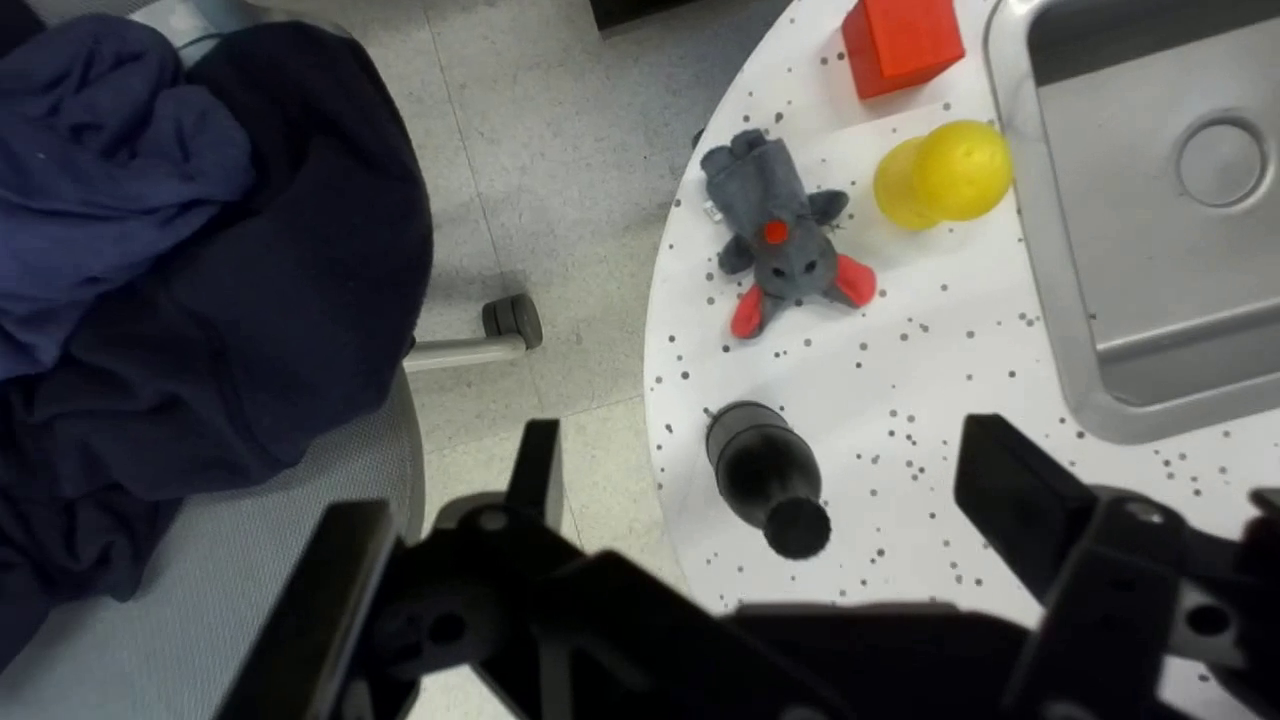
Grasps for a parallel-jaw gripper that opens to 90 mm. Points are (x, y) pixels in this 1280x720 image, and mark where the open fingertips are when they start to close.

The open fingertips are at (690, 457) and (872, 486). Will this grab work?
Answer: Yes

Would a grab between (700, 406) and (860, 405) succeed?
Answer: No

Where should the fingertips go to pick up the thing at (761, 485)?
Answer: [[768, 421], [796, 566]]

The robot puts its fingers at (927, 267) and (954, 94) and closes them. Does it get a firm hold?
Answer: Yes

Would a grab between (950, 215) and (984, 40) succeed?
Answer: No

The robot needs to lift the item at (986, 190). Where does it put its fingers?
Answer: [[905, 109], [959, 254]]

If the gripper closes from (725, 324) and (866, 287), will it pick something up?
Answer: No

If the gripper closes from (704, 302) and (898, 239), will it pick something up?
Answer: No

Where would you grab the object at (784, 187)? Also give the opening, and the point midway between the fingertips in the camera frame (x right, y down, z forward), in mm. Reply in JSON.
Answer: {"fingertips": [[713, 247], [848, 211]], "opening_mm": 50, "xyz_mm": [51, -47, 265]}

